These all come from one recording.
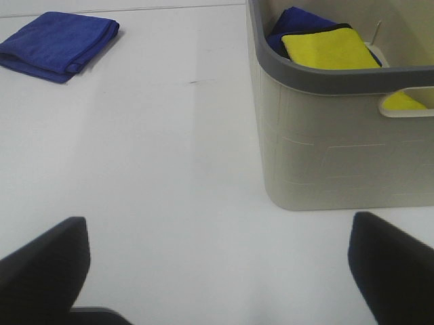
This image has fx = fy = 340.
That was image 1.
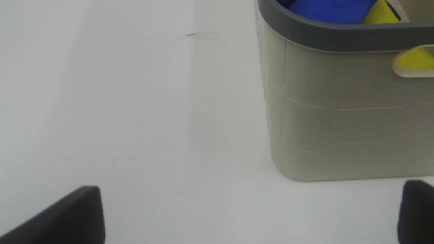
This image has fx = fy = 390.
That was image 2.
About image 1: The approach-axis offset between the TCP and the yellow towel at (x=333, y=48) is 37.8 centimetres.
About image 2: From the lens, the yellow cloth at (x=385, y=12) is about 49.3 centimetres away.
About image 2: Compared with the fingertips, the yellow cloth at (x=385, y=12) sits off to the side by 18.0 centimetres to the right.
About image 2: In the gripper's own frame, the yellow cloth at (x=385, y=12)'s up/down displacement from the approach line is 1.1 centimetres up.
